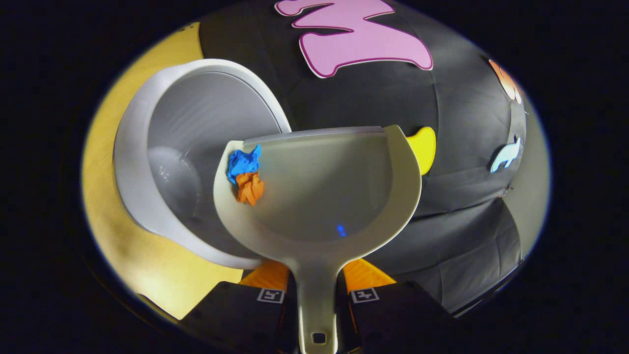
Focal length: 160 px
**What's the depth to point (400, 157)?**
13.8 centimetres

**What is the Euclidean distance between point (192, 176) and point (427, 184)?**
47.8 centimetres

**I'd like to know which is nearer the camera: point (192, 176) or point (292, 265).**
point (292, 265)

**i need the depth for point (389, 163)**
15.2 centimetres

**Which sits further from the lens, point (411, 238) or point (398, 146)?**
point (411, 238)

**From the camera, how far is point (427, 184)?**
32.1 centimetres

